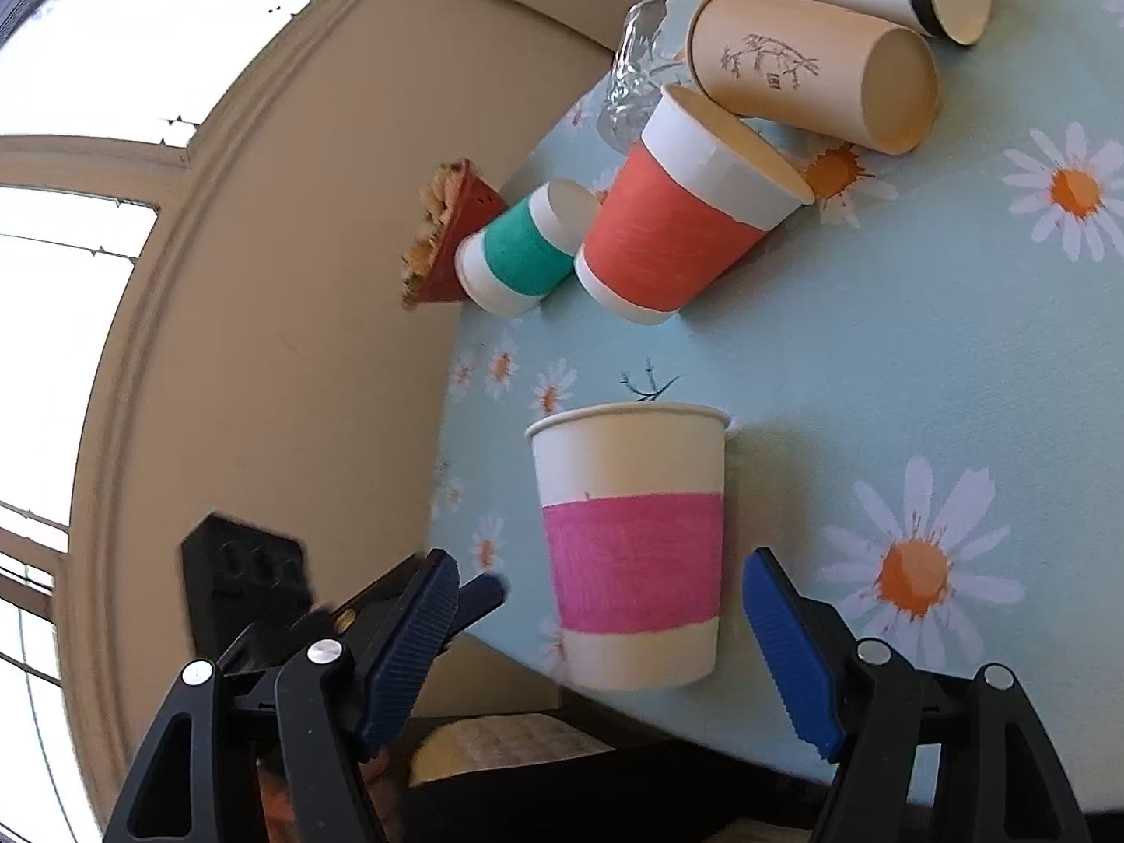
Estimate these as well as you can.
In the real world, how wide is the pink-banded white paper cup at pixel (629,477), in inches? 2.3 inches
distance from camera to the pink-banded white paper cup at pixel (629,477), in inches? 5.7 inches
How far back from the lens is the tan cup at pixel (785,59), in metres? 0.116 metres
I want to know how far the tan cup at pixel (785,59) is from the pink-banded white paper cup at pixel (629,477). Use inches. 6.1 inches
